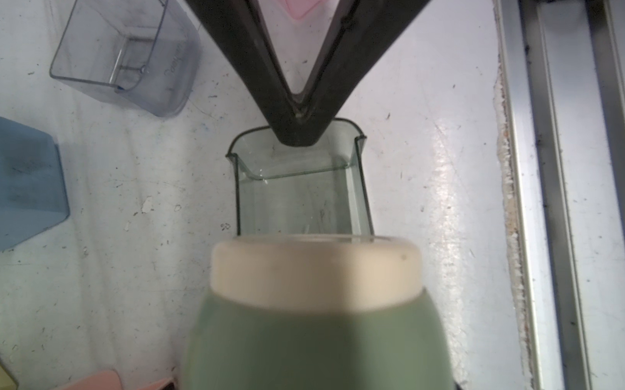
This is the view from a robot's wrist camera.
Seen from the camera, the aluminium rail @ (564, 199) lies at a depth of 11.8 cm.
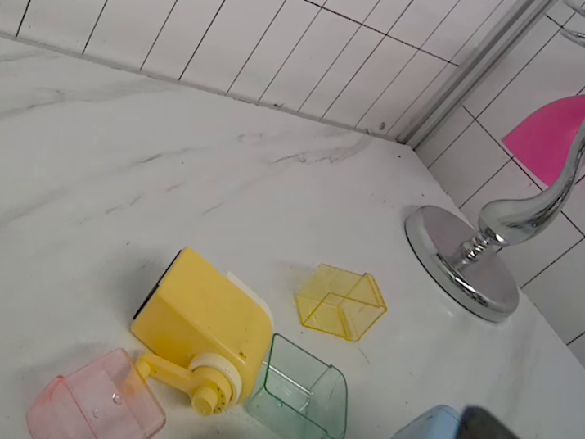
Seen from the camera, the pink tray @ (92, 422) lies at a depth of 28.5 cm.
